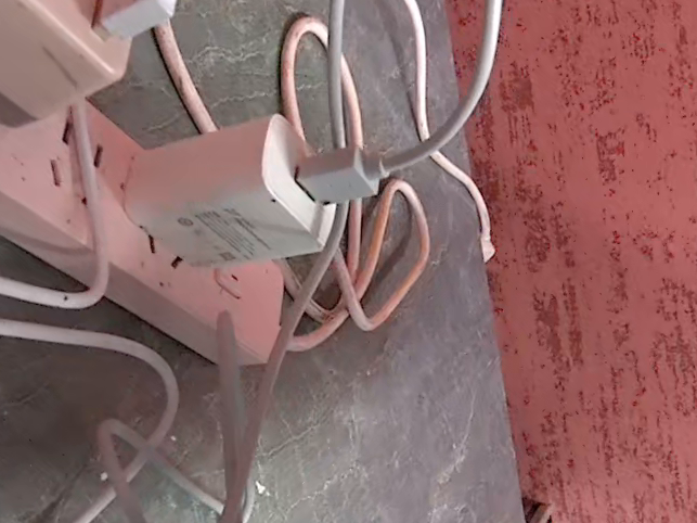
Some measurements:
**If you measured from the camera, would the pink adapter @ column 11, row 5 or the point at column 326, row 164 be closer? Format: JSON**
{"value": "pink adapter @ column 11, row 5"}

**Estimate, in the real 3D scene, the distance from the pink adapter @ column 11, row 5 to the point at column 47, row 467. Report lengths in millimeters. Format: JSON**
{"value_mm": 136}

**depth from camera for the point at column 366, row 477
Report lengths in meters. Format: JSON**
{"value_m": 0.42}

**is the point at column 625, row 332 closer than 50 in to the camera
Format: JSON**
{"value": true}

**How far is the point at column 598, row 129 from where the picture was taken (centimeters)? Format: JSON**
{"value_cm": 70}

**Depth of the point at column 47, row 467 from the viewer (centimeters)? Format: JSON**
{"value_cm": 24}

